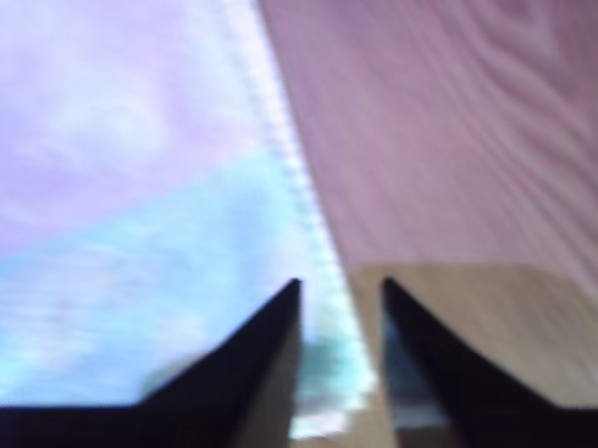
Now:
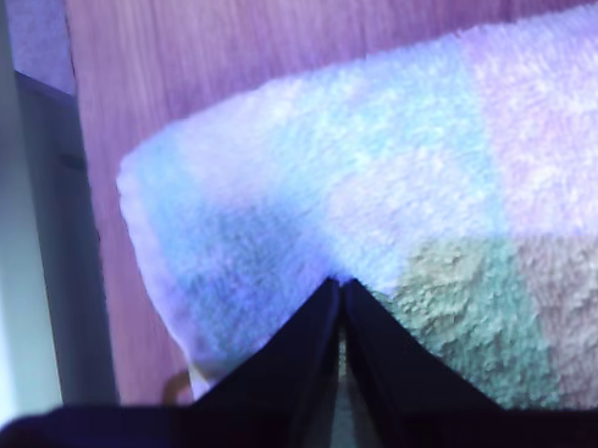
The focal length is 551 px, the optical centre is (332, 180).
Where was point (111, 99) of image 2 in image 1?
out of view
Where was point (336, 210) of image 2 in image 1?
out of view
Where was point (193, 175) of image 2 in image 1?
out of view
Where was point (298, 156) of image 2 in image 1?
out of view
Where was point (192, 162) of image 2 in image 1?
out of view
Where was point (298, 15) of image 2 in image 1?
out of view
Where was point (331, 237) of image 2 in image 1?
out of view
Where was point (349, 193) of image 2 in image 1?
out of view
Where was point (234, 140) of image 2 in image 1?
out of view
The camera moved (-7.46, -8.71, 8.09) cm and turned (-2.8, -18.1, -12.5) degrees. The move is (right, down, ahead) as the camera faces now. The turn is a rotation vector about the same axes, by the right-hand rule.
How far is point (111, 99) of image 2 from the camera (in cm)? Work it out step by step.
In image 1: out of view, so can't triangulate
Depth ≈ 15.2 cm
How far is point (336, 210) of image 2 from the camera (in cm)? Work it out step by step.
In image 1: out of view, so can't triangulate
Depth ≈ 13.0 cm
